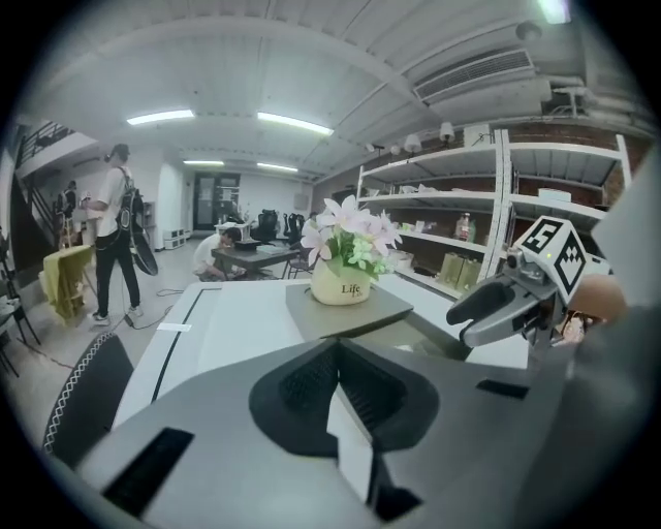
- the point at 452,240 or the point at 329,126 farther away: The point at 329,126
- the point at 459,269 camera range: 3.7 feet
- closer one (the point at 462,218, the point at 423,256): The point at 462,218
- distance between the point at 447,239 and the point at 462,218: 1.6 feet
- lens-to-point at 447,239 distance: 3.9 feet
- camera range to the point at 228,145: 10.0 feet
